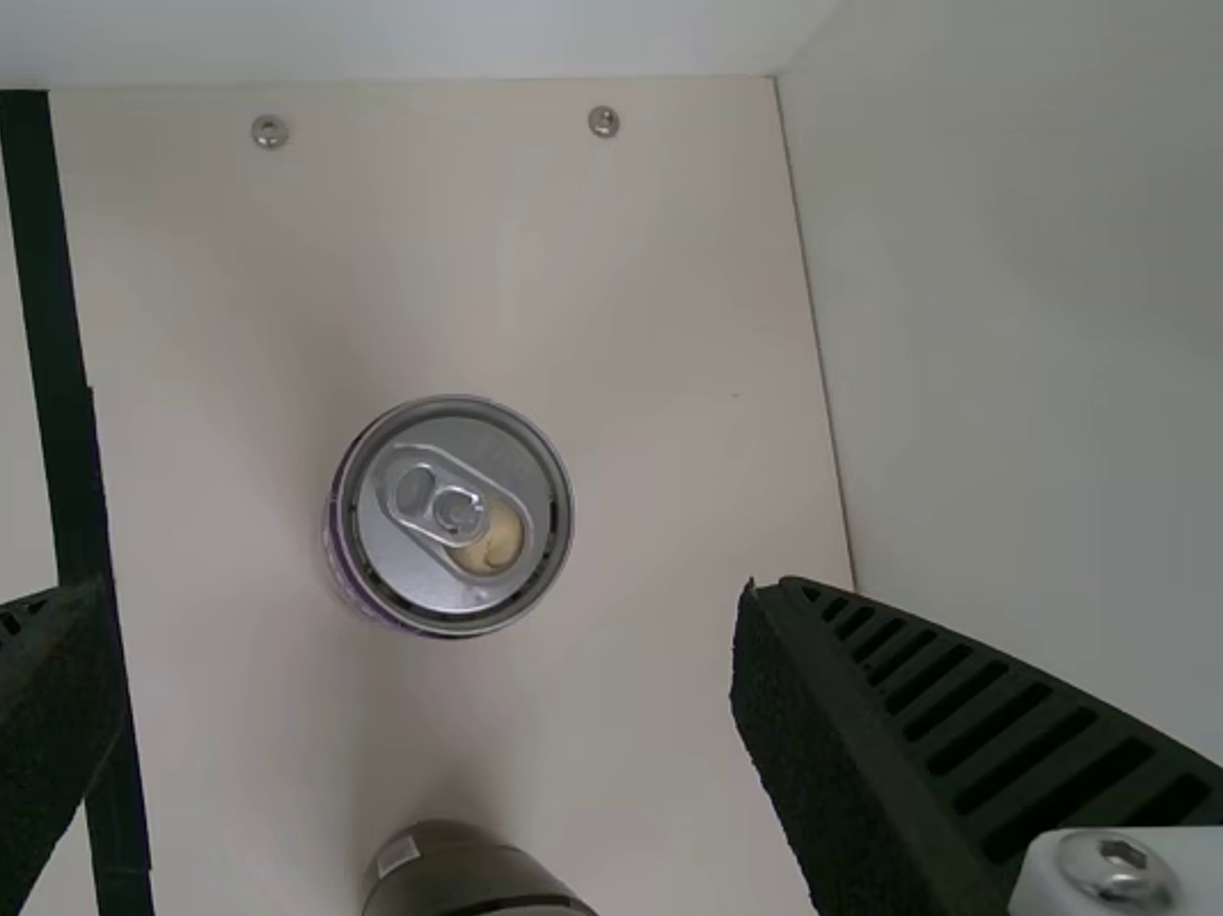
Question: From the camera's point of view, which is nearer: the can or the black strip at (24, 120)?
A) the black strip
B) the can
Answer: B) the can

Question: Is the can's width under 3 centimeters?
A) Yes
B) No
Answer: B) No

